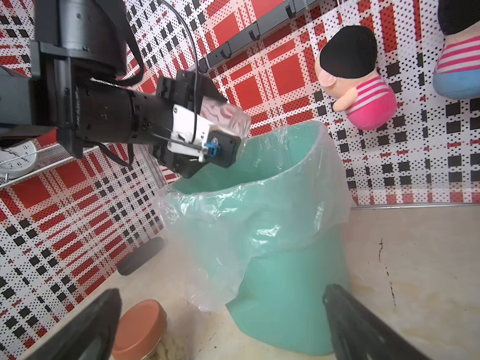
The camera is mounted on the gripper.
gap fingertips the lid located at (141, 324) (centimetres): 28
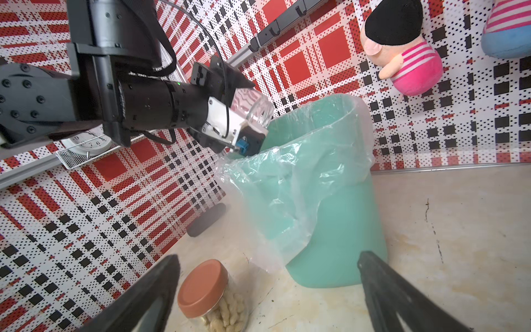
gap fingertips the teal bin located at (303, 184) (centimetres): 14
